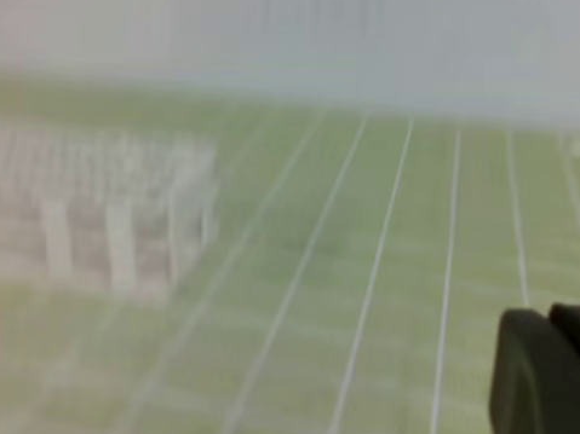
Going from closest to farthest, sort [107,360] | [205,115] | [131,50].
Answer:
[107,360] → [205,115] → [131,50]

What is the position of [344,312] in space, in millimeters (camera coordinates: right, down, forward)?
(32, 57, 438)

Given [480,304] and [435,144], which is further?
[435,144]

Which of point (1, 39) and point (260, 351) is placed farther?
point (1, 39)

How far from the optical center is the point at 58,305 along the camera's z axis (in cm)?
43.1

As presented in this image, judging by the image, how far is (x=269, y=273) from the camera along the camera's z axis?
18.66 inches

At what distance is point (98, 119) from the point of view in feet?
2.401

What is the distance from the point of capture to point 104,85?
2.740ft

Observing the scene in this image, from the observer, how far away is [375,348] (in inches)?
16.04

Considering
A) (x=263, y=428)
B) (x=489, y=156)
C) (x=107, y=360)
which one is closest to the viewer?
(x=263, y=428)

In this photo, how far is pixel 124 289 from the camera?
438mm

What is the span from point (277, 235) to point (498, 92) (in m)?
0.344

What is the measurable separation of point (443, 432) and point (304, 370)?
0.077 meters

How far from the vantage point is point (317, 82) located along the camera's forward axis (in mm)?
790

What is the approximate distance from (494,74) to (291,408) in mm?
493

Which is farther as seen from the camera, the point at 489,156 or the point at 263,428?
the point at 489,156

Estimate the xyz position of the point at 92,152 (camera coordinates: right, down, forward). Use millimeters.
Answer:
(-131, -43, 486)

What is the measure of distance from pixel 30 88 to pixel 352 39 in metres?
0.359

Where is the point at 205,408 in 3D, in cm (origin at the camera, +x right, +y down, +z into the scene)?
(-4.1, 9.3, 35.9)

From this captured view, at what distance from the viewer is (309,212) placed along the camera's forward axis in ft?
1.831

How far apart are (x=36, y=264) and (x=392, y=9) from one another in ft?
1.507

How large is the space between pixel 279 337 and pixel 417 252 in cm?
14.1

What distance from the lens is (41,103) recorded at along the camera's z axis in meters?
0.770
